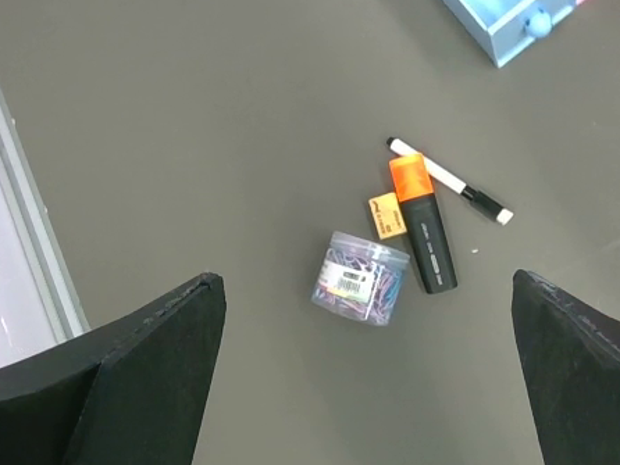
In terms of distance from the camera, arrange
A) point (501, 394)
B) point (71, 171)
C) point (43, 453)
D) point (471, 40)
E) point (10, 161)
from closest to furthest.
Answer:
point (43, 453) → point (501, 394) → point (471, 40) → point (71, 171) → point (10, 161)

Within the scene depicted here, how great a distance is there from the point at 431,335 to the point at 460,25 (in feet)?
0.813

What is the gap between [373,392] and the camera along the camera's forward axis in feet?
1.353

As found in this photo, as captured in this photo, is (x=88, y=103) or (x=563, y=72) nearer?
(x=563, y=72)

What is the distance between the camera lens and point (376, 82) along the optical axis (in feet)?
1.438

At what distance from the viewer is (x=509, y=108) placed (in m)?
0.407

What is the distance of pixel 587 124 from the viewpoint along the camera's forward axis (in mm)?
391

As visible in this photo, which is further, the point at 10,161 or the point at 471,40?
the point at 10,161

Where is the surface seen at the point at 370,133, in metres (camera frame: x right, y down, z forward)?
(0.049, -0.080, 0.435)

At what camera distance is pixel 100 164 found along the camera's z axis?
49.8 centimetres

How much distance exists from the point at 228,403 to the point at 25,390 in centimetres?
38.4

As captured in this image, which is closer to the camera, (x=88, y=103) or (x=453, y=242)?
(x=453, y=242)

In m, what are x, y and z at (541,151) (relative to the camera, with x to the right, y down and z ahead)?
(0.177, -0.062, 0.398)

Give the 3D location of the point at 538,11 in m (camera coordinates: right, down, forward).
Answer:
(0.165, -0.160, 0.371)

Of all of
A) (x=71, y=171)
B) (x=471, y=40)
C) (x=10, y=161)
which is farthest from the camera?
(x=10, y=161)

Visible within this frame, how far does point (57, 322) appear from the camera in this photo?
21.23 inches

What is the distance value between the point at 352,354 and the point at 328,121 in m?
0.188

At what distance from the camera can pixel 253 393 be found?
1.436 feet

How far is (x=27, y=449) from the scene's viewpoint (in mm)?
70

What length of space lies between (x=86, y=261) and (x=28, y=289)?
9.9 centimetres

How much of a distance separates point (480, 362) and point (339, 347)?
0.107m

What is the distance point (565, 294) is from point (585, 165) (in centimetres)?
31.4

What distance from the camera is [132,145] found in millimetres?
492
